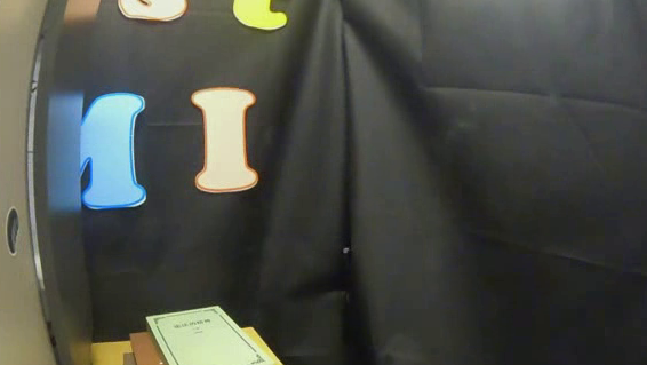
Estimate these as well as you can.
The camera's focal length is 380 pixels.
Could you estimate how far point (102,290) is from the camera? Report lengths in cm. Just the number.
67.7
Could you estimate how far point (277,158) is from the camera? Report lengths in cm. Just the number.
98.6
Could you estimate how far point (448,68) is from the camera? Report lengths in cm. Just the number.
86.2
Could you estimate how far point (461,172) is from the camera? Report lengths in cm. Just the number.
84.1
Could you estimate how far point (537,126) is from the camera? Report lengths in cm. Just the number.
74.0
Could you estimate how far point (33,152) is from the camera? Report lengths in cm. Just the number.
27.6
